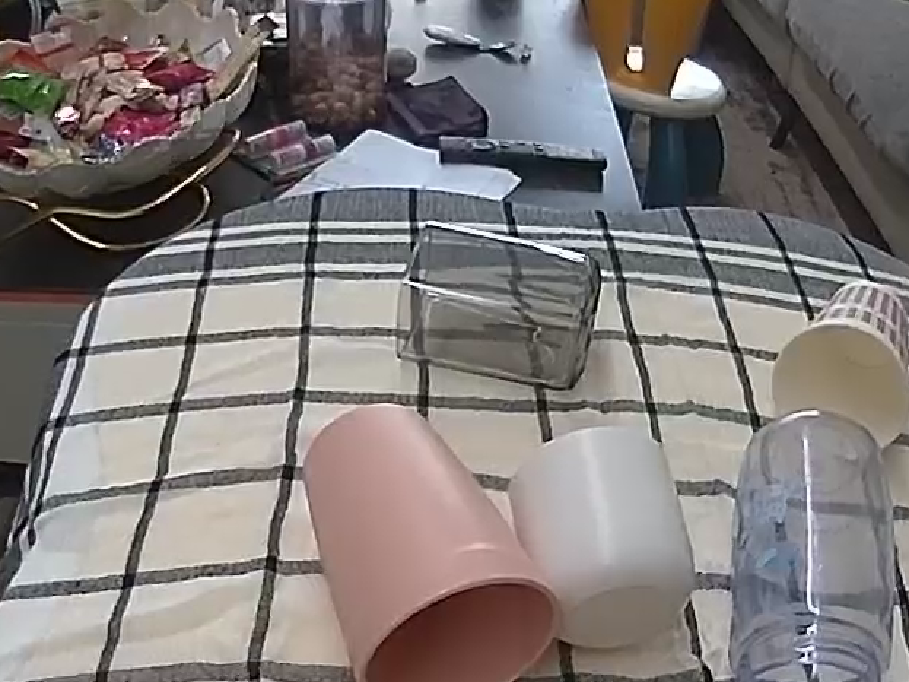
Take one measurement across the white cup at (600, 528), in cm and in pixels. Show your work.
True size ≈ 8.7 cm
Edge pixels: (571, 431), (637, 646)
Size in the image = √((637 - 571)² + (646 - 431)²) = 225 px
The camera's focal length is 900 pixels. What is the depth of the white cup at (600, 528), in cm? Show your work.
Depth = focal length × true size / size in the image = 900 × 8.7 / 225 = 34.8 cm
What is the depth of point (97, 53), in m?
0.765
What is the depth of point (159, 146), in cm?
63.6
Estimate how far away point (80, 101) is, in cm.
70.0
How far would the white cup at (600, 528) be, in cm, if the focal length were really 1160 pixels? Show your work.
Depth = focal length × true size / size in the image = 1160 × 8.7 / 225 = 44.9 cm
